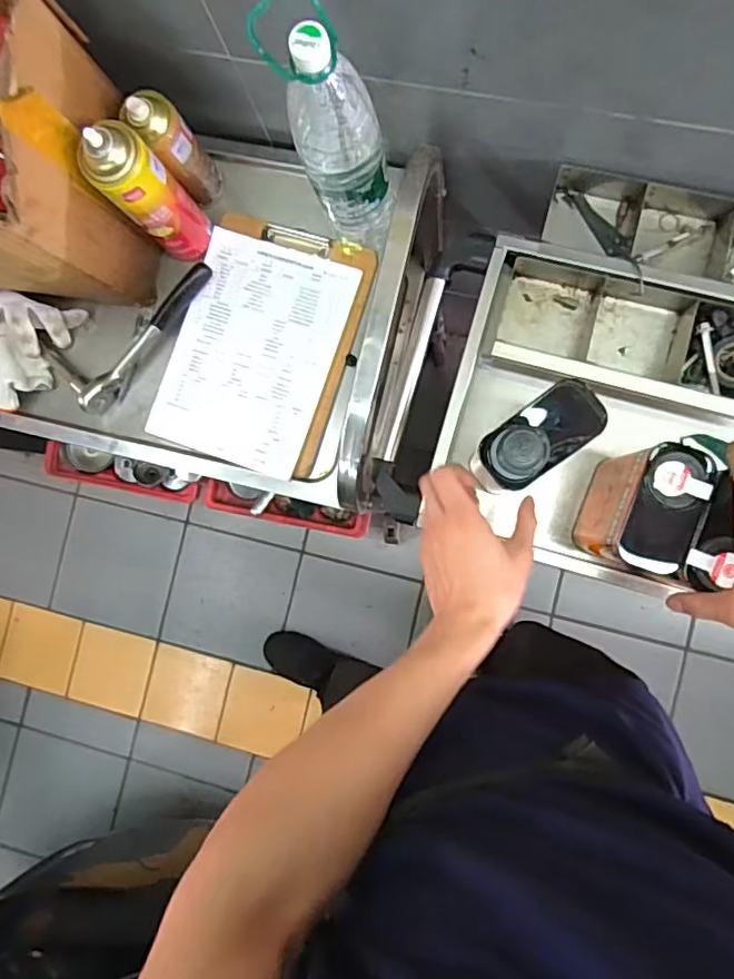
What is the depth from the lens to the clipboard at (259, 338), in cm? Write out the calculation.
Opposite edges: (295, 250), (222, 461)
Actual size across the view: about 29.6 cm
Size in the image = sqrt((295 - 222)^2 + (461 - 250)^2) = 223 px
Focal length: about 630 px
Depth = focal length * actual size / size in the image = 630 * 29.6 / 223 = 83.6 cm
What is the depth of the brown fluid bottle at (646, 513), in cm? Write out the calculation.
Opposite edges: (678, 442), (631, 568)
Actual size across the view: about 13.8 cm
Size in the image = sqrt((678 - 631)^2 + (568 - 442)^2) = 134 px
Depth = focal length * actual size / size in the image = 630 * 13.8 / 134 = 64.9 cm
